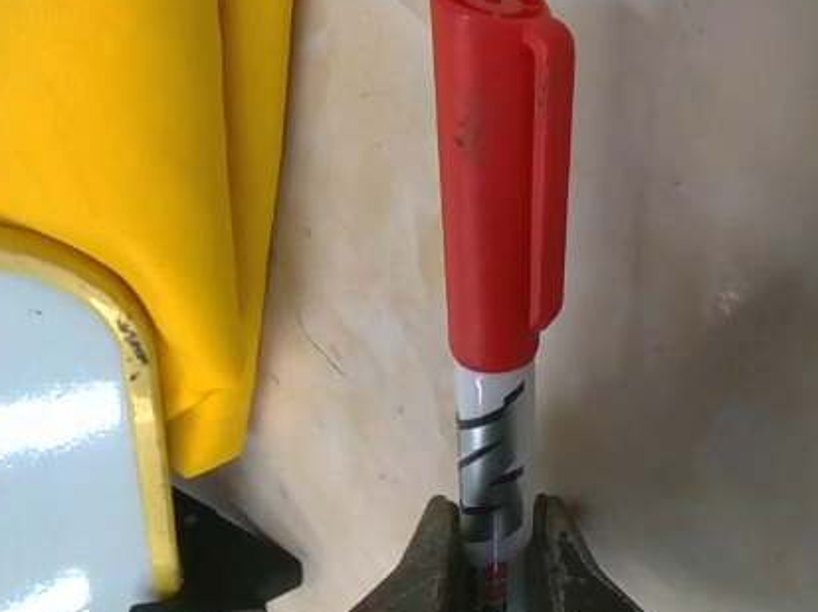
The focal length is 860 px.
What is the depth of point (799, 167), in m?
0.098
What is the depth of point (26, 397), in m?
0.160
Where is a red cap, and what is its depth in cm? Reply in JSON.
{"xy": [500, 40], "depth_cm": 8.2}
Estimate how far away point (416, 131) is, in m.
0.132
